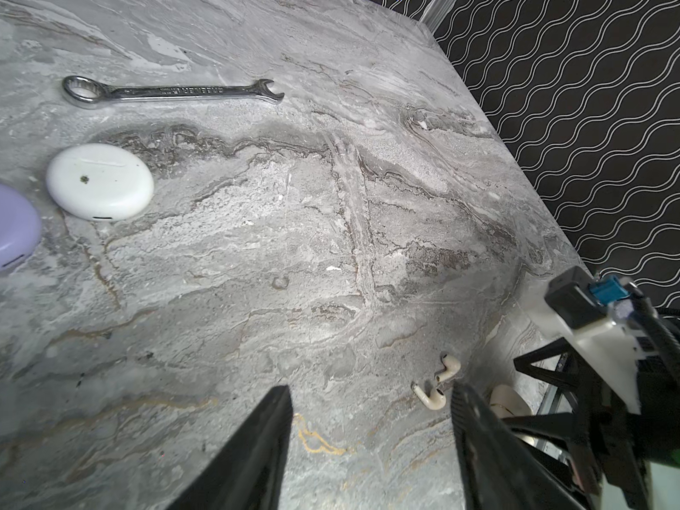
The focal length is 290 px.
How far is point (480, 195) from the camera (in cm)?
49.4
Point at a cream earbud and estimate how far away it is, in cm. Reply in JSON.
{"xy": [436, 400], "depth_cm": 25.7}
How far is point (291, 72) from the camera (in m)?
0.353
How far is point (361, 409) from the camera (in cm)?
22.2
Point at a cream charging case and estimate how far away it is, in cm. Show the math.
Position in the image: (99, 179)
Edges: (99, 143), (99, 220)
Span in the image = 220 - 143 = 77 px
Real span ≈ 4.7 cm
Depth = focal length * real span / span in the image = 290 * 4.7 / 77 = 17.7 cm
